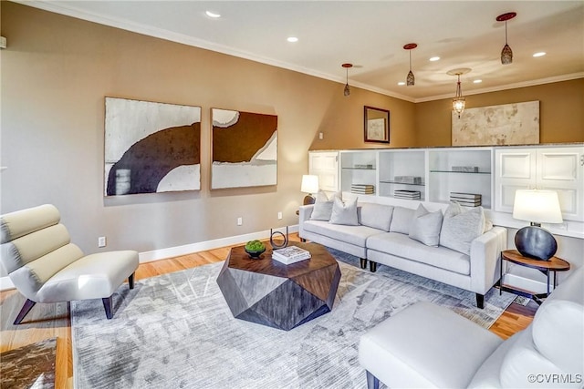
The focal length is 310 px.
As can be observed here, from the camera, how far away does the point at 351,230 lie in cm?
394

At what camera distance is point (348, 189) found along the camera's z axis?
16.7 ft

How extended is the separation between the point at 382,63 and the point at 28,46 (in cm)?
467

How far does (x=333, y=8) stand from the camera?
327 centimetres

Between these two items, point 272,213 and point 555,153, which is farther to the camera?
point 272,213

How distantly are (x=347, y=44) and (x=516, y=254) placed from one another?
329 cm

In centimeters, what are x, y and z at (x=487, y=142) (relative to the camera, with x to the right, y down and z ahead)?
(429, -114, 670)

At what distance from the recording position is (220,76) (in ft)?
14.6

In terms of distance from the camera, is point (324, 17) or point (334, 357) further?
point (324, 17)

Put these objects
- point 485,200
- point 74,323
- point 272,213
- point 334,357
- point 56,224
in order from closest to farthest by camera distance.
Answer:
1. point 334,357
2. point 74,323
3. point 56,224
4. point 485,200
5. point 272,213

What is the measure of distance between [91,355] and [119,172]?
218 centimetres

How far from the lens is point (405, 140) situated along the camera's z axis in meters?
7.80

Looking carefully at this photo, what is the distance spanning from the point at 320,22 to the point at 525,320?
3635 mm

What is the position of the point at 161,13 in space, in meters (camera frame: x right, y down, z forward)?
(-1.44, -2.02, 3.40)

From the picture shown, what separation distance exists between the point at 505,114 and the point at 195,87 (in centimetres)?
621

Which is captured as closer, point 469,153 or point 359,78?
point 469,153

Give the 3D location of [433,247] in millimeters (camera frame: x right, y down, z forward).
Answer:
(1480, 552, 3193)

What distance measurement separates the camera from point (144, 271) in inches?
146

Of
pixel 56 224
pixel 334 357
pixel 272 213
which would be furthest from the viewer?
pixel 272 213

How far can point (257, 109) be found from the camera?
4.90 m

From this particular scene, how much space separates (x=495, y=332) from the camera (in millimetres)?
2406

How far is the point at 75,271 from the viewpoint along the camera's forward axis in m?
2.57

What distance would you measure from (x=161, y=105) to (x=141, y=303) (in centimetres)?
240
